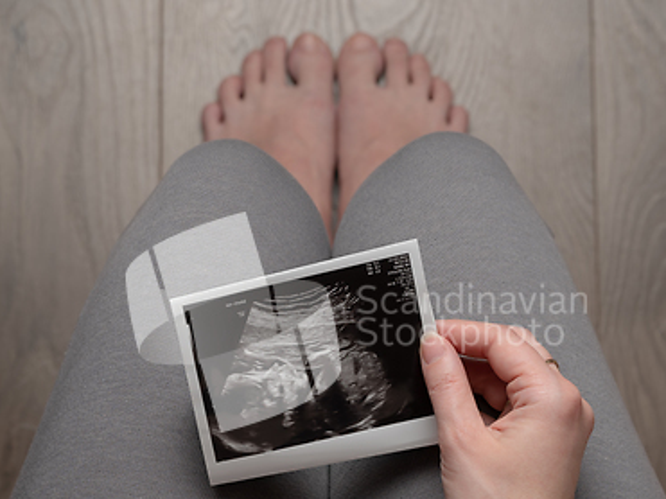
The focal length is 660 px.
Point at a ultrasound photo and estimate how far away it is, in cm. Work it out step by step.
Position in the image: (309, 356)
Edges: (200, 392), (429, 315)
Size in the image = sqrt((429 - 200)^2 + (392 - 315)^2) = 242 px
True size: about 10.5 cm
Distance from the camera = focal length * true size / size in the image = 660 * 10.5 / 242 = 28.6 cm
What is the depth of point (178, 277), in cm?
31.5
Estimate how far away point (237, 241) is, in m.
0.324
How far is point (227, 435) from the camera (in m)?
0.287
